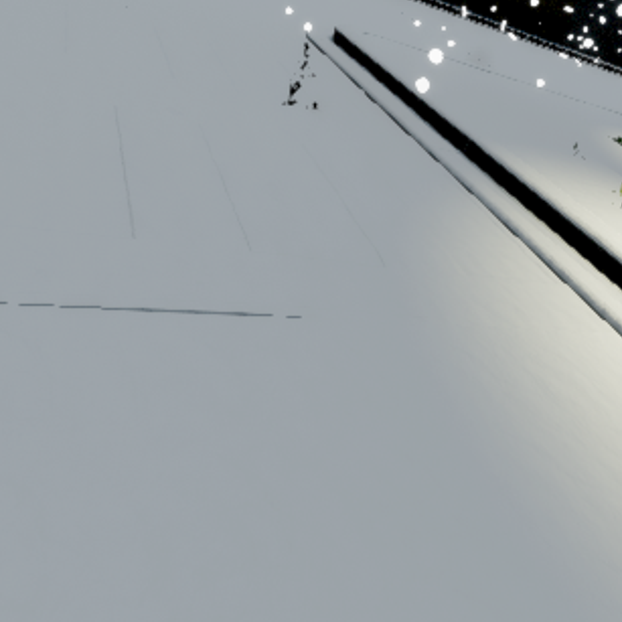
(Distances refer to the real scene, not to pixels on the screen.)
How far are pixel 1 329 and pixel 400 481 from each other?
60.4 inches

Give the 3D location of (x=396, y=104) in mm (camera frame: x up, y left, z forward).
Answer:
(2443, -1014, 7377)

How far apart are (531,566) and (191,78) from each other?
513 centimetres

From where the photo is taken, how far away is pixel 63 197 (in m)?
3.49

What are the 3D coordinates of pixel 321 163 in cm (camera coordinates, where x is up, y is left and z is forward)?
(117, -10, 505)

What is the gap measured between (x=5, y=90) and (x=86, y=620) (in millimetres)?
3694

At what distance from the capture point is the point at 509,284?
4.13 metres

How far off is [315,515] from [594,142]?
8072mm

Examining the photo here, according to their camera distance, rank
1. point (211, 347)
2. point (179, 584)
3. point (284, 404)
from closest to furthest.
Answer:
point (179, 584), point (284, 404), point (211, 347)

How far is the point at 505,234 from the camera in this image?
4959mm

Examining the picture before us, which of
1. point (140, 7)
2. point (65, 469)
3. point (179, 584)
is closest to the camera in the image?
point (179, 584)

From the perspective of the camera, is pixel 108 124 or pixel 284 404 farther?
pixel 108 124

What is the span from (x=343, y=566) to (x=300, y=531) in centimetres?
17

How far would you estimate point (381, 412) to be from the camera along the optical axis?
273cm

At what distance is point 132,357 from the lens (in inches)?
104

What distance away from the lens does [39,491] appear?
2067 millimetres

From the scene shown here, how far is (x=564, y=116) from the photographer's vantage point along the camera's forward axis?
31.8ft

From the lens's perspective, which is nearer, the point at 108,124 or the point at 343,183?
the point at 108,124

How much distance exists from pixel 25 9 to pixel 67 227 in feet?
13.3

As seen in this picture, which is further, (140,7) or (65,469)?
(140,7)

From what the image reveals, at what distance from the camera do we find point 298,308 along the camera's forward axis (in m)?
3.19

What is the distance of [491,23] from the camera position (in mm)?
27096

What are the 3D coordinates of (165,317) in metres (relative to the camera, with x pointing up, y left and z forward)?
(-0.01, 0.58, 2.89)
